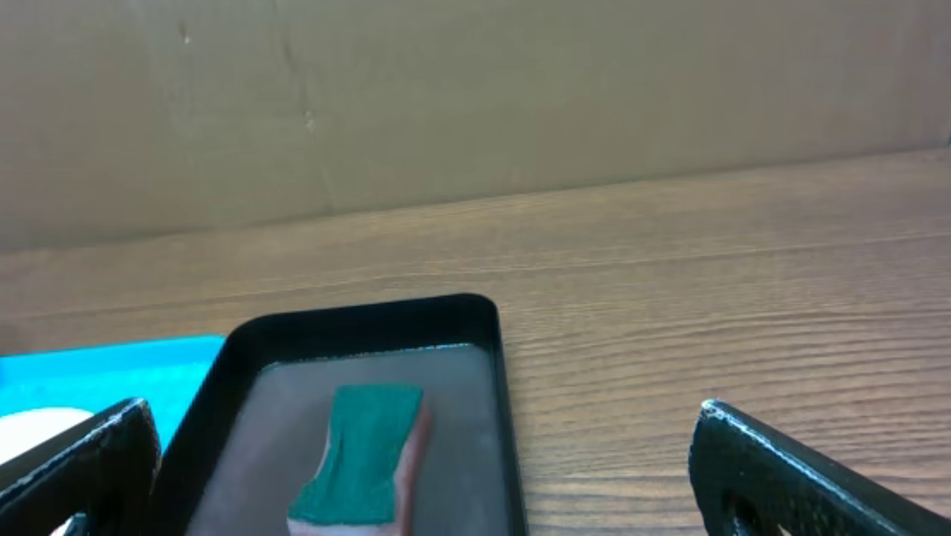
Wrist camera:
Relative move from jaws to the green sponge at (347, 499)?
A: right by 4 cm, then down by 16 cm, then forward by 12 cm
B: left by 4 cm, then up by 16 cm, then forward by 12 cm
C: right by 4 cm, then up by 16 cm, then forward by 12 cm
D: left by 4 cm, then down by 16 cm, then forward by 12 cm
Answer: D
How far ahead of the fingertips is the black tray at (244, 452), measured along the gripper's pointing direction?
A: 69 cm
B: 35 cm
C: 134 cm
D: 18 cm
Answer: D
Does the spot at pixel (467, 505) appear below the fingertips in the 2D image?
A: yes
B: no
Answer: A
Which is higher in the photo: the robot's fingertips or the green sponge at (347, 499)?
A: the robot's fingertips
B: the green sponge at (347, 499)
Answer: A
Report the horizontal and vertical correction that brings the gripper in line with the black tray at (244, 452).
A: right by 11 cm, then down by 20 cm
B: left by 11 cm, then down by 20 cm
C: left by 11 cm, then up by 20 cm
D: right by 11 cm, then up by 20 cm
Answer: B
